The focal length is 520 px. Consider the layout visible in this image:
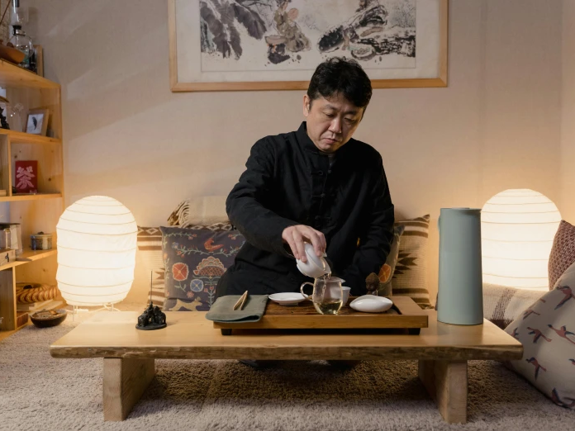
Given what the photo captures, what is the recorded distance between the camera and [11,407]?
1729mm

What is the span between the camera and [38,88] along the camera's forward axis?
125 inches

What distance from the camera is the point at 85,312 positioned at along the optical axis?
2.98m

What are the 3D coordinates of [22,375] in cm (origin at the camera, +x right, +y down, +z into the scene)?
(-104, 63, 204)

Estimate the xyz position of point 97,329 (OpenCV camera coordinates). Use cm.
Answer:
(-59, 35, 161)

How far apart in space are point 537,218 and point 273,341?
6.03 ft

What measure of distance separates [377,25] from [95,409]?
2.53 metres

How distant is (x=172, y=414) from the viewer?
1636 mm

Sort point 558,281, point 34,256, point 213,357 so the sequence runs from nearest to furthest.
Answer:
point 213,357, point 558,281, point 34,256

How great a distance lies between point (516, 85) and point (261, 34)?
155 centimetres

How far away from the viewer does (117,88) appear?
10.5ft

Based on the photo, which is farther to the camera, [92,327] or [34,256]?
[34,256]

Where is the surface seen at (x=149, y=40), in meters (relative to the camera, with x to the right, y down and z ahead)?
(-0.84, -1.06, 3.16)

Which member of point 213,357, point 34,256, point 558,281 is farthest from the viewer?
point 34,256

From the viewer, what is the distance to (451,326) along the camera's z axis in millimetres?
1619

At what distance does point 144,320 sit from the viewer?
1.60 metres

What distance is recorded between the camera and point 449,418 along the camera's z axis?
155cm

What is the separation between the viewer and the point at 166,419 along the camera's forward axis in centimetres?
161

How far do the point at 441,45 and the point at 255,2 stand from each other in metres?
1.13

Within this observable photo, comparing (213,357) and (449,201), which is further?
(449,201)

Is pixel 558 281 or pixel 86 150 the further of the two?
pixel 86 150

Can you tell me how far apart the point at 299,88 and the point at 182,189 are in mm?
937

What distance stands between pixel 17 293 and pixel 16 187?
2.04 feet
